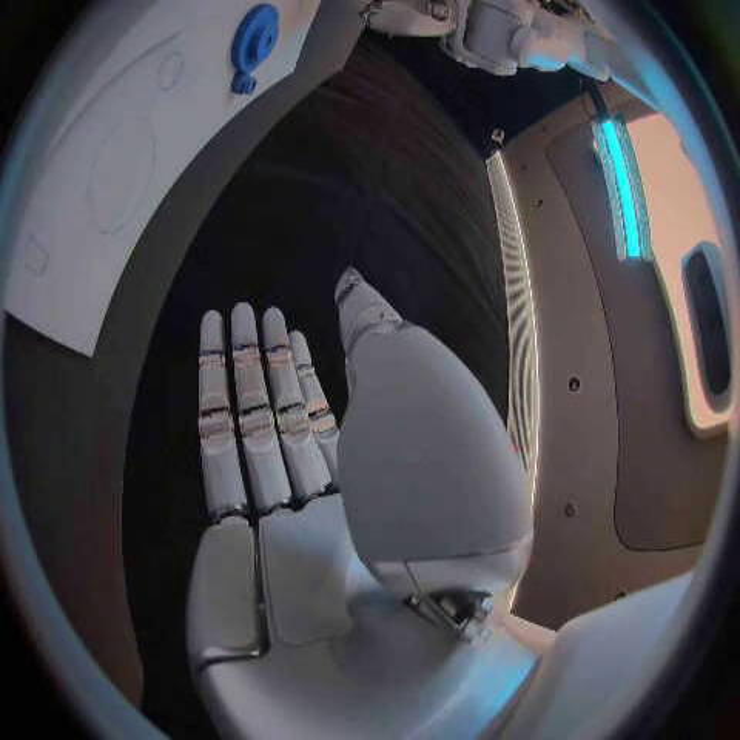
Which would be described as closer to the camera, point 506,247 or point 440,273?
point 440,273

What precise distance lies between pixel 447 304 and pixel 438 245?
0.278 meters

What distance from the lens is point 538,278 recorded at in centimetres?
142.3

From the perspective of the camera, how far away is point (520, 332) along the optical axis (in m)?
1.513

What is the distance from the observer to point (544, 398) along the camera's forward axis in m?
1.299

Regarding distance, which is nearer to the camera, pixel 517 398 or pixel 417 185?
pixel 417 185

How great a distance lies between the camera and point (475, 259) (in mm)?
1308

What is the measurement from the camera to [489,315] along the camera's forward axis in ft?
4.459

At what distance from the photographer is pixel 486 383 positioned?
1242 millimetres

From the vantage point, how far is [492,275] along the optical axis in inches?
57.86

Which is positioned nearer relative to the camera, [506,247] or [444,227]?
[444,227]

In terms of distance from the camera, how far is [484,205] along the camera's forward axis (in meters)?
1.581

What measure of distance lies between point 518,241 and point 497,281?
1.819 feet

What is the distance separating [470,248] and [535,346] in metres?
0.869

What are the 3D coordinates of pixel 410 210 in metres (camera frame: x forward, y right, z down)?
(0.950, 0.235, -0.659)

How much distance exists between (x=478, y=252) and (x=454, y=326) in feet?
2.279

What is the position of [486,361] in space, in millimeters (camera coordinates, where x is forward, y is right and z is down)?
(1282, 822, -41)

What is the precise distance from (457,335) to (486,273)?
682mm

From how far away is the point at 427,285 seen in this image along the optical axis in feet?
3.211

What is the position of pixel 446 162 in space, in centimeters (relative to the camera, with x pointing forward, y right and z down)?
(125.3, 63.1, -129.1)

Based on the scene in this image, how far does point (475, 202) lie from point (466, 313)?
3.296 ft
